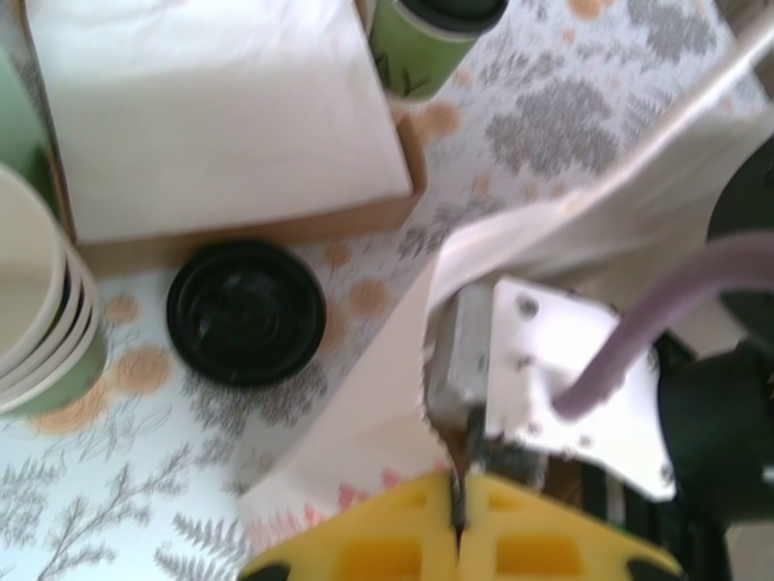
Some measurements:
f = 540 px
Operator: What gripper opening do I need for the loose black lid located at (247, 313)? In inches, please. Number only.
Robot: 3.5
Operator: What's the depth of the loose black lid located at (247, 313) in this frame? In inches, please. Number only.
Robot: 13.1
